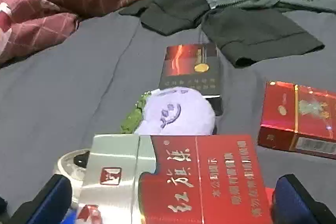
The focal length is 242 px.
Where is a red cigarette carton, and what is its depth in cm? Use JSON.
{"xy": [313, 124], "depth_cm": 15.2}
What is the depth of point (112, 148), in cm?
11.6
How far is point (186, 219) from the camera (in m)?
0.092
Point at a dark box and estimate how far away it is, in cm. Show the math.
Location: (192, 69)
Opposite edges: (160, 77), (220, 78)
Size in the image = sqrt((220 - 160)^2 + (78 - 77)^2) = 60 px
Physical size ≈ 5.4 cm
Distance = focal length * physical size / size in the image = 242 * 5.4 / 60 = 21.8 cm
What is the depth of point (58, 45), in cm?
36.2
